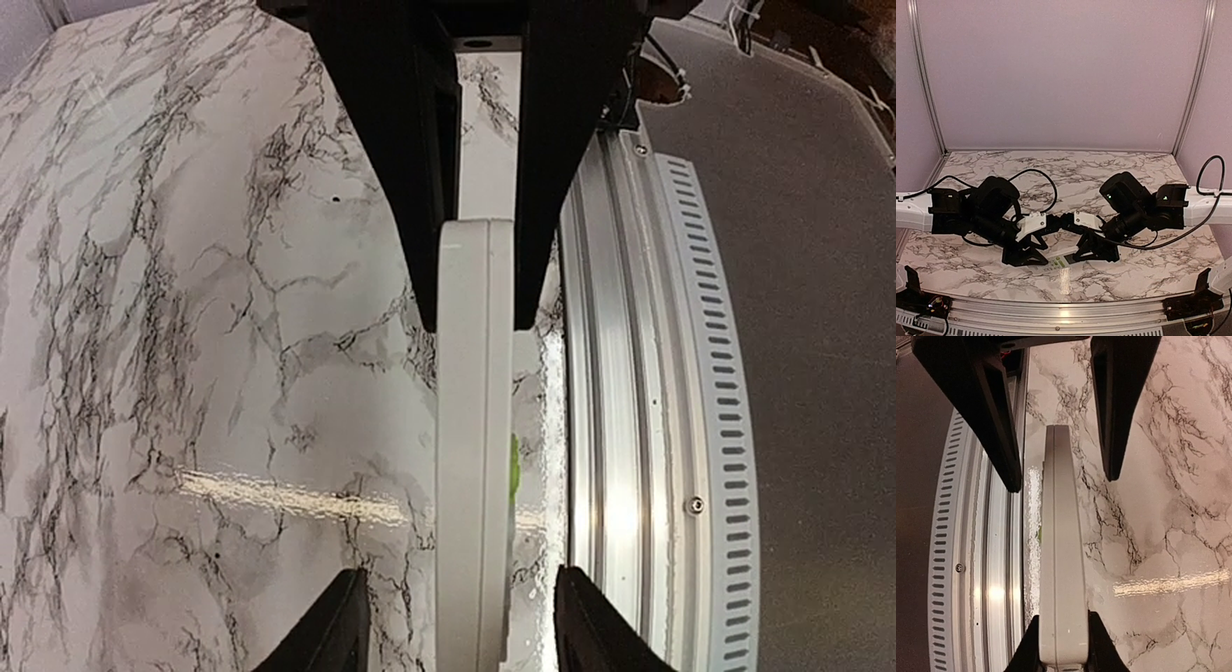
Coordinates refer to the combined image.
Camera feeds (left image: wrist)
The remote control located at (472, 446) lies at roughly 3.5 in from the camera.
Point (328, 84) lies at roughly 14.0 in from the camera.
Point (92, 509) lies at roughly 8.4 in from the camera.
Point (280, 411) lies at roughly 9.8 in from the camera.
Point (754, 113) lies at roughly 15.8 in from the camera.
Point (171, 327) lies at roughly 10.3 in from the camera.
